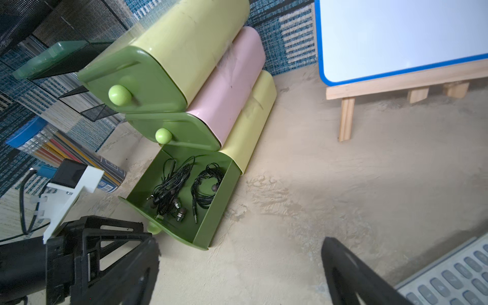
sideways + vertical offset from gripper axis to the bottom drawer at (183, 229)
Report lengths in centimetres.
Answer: Left: 10 centimetres, down: 16 centimetres
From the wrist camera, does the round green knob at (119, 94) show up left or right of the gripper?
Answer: Left
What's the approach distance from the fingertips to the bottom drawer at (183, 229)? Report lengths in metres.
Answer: ~0.15 metres
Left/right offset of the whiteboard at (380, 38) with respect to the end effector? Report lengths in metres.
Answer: Right: 0.15 metres
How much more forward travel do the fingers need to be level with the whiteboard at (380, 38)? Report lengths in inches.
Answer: ~6 inches
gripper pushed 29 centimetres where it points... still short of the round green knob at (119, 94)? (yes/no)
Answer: No
